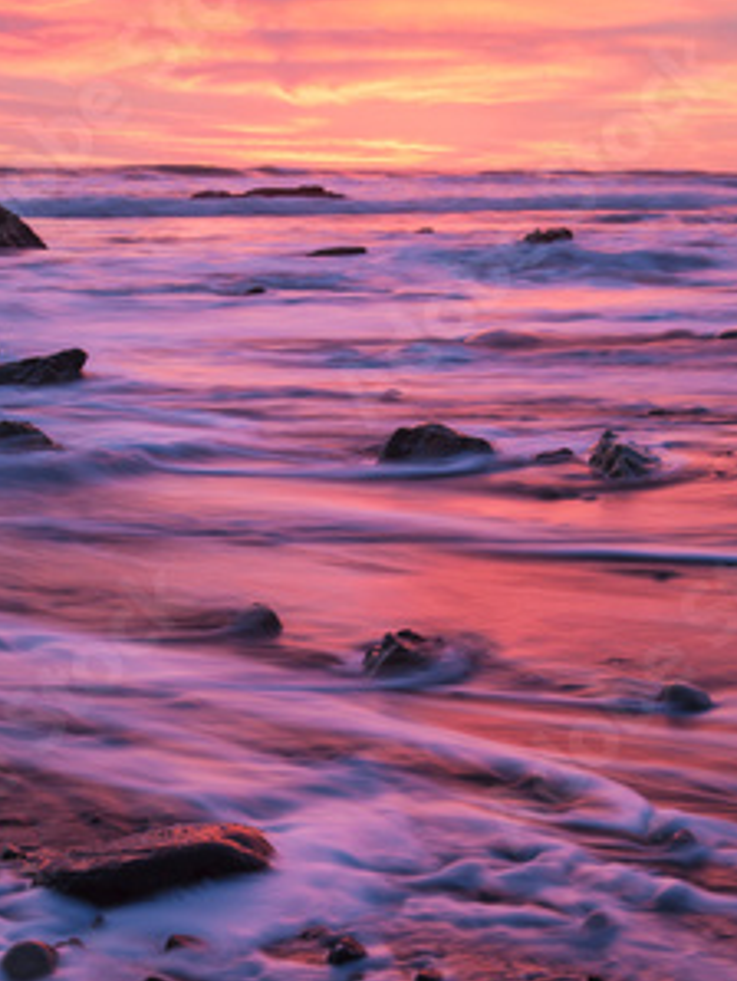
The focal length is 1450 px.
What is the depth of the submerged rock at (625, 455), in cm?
614.5
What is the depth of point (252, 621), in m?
4.06
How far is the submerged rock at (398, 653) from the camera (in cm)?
367.2
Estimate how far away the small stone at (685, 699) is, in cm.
339.5
